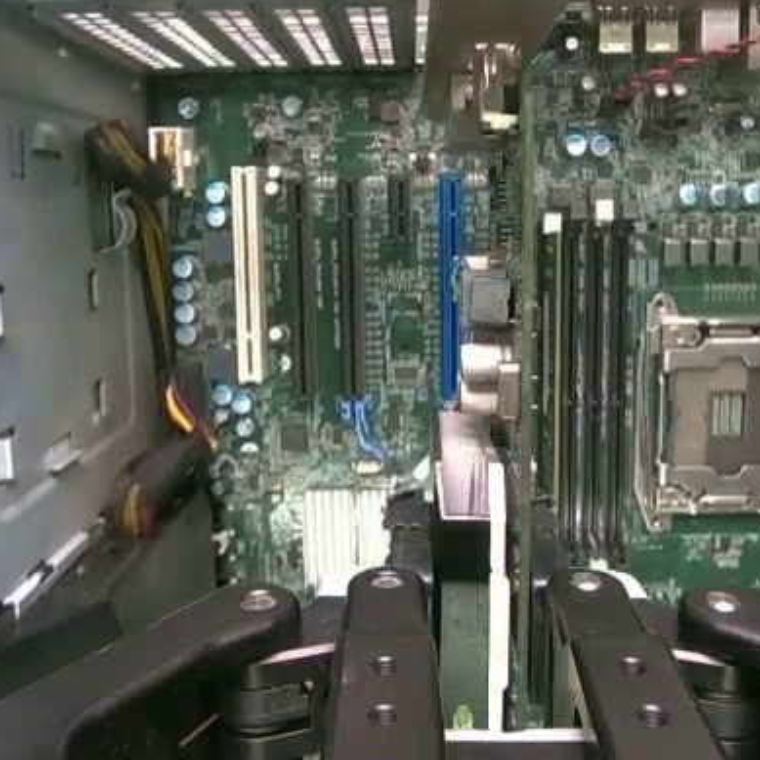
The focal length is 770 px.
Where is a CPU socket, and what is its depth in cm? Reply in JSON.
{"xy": [729, 383], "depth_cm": 31.9}
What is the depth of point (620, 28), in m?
0.291
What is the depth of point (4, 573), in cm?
20.1
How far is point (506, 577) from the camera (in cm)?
12.5
